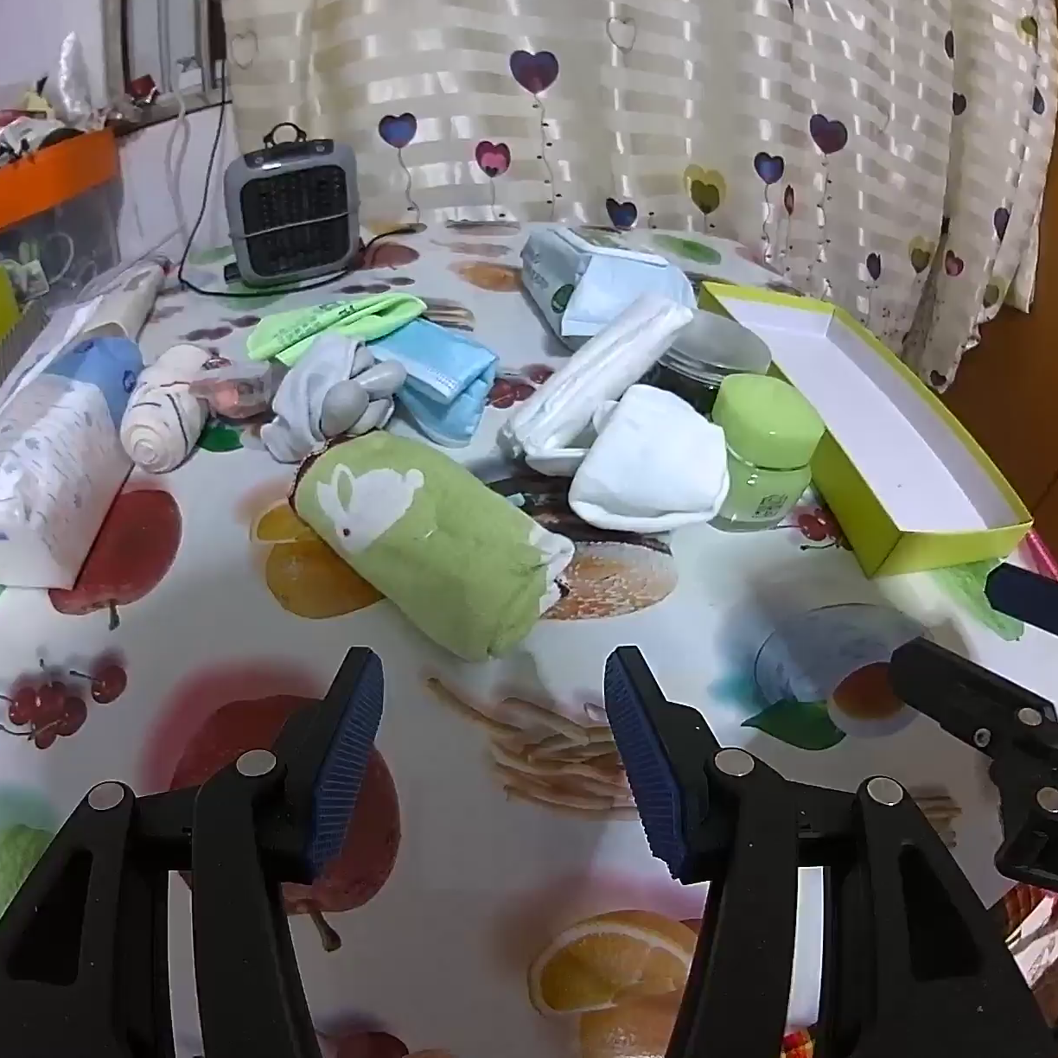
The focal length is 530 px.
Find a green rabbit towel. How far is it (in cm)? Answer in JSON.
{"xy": [460, 560], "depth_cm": 18.4}
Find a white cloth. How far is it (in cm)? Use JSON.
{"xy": [653, 470], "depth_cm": 20.2}
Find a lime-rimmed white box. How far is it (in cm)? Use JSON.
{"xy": [916, 498], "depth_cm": 25.8}
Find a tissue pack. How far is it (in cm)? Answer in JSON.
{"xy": [580, 283], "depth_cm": 30.7}
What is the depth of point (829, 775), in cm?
15.2
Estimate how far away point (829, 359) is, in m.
0.378
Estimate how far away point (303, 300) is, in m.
0.408
